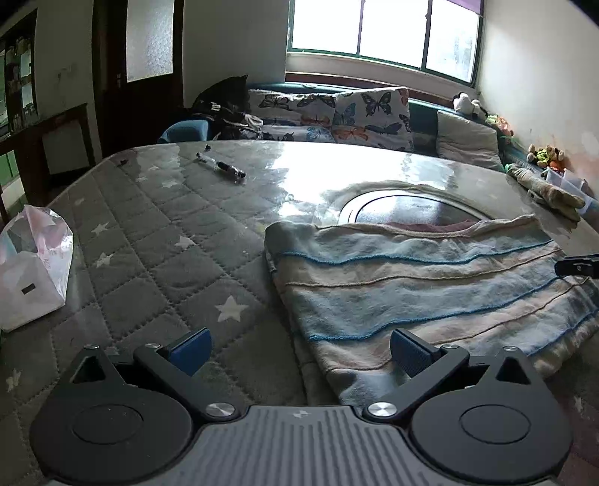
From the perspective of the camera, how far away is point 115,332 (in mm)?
163

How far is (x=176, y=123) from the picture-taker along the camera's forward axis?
4.001 feet

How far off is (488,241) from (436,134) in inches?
77.30

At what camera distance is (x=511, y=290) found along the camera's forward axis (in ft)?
0.72

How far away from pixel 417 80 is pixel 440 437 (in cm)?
298.5

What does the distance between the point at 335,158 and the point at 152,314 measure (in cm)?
38.8

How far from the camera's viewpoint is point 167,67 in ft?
5.80

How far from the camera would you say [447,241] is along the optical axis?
27.7 cm

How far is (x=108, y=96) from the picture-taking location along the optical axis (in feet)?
5.46

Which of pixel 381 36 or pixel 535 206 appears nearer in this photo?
pixel 535 206

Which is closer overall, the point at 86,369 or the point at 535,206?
the point at 86,369

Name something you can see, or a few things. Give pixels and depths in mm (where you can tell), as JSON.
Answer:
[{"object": "quilted grey table cover", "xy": [150, 246], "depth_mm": 240}, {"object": "white plastic bag", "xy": [32, 276]}, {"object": "pen", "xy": [223, 168], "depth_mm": 383}]

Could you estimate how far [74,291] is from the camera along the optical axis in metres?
0.18

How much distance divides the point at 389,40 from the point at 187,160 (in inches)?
108.64

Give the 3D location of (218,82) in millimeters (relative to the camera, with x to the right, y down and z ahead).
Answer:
(-620, -1323, 1650)

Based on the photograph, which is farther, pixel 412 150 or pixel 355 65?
pixel 355 65

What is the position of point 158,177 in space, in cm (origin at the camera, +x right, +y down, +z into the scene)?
(-22.1, -13.0, 37.0)

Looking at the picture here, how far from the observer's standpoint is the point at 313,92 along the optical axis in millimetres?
1664
